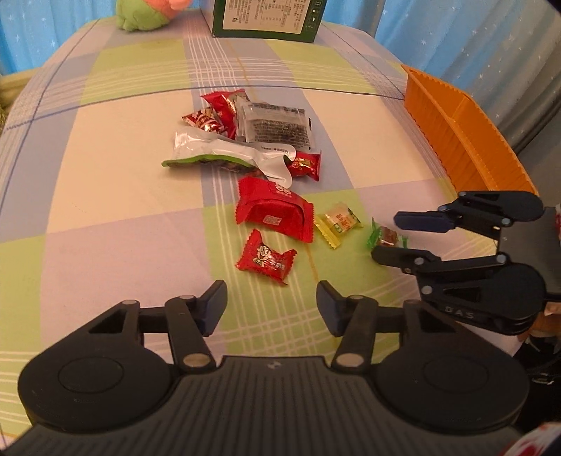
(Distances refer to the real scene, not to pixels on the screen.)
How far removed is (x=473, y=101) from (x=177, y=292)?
0.61m

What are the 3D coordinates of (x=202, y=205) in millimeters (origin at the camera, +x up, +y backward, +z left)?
(13, -212, 58)

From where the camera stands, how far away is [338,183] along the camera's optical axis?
25.8 centimetres

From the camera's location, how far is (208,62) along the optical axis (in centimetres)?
32.3

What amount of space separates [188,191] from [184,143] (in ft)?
0.17

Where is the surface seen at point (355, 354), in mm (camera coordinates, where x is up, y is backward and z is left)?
(-36, -62, -22)

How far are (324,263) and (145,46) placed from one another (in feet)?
1.41

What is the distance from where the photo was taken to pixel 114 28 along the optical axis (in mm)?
362

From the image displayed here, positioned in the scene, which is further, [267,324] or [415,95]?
[415,95]

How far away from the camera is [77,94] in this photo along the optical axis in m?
0.25

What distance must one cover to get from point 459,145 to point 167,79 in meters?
0.39

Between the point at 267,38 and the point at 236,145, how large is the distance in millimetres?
338

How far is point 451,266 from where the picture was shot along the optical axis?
0.476 feet

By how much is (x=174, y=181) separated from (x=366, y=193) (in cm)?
18.8

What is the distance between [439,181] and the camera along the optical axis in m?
0.31

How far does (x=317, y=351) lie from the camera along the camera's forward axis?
0.17 meters

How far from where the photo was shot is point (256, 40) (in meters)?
0.39

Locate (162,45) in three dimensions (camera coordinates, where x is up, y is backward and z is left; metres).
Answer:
(0.294, -0.335, 0.184)

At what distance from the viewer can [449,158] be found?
302mm

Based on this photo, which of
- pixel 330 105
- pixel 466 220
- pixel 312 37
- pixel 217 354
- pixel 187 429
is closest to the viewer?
pixel 187 429

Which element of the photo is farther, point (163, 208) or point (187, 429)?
point (163, 208)

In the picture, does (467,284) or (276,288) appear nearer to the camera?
(467,284)

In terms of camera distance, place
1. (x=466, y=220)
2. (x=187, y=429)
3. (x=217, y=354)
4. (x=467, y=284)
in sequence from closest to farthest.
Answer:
(x=187, y=429), (x=467, y=284), (x=217, y=354), (x=466, y=220)
